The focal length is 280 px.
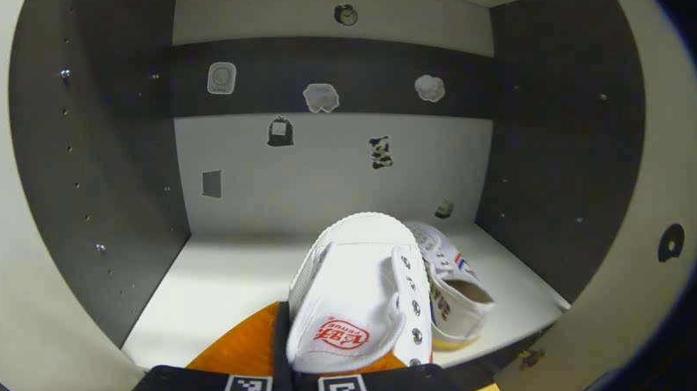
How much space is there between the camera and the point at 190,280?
0.936 ft

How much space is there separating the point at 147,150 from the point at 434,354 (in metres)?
0.384

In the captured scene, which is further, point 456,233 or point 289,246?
point 456,233

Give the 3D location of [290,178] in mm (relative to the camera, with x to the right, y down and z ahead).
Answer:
(-79, -27, 379)

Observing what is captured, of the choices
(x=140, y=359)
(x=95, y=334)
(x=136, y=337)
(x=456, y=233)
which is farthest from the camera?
(x=456, y=233)

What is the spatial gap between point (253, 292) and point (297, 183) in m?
0.178

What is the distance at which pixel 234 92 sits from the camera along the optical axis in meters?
0.313

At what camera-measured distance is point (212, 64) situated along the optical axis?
0.290m

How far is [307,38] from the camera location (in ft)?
1.005

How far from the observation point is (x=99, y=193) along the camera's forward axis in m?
0.160

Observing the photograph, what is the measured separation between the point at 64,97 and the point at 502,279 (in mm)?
499

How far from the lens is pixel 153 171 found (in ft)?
0.851

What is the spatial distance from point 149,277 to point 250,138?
0.780 ft

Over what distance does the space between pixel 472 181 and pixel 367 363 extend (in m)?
0.429

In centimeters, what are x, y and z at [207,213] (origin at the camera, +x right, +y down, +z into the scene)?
(-20.7, 3.4, 37.4)

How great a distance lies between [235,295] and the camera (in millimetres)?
277

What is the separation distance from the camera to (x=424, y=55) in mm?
349

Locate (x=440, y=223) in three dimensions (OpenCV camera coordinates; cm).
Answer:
(16.4, 5.7, 47.1)

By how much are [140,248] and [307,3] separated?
0.401 metres

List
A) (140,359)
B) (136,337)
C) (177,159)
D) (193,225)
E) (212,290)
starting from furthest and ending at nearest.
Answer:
(193,225) → (177,159) → (212,290) → (136,337) → (140,359)

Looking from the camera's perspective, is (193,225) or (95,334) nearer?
(95,334)

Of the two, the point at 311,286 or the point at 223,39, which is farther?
the point at 223,39

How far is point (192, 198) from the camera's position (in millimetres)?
359
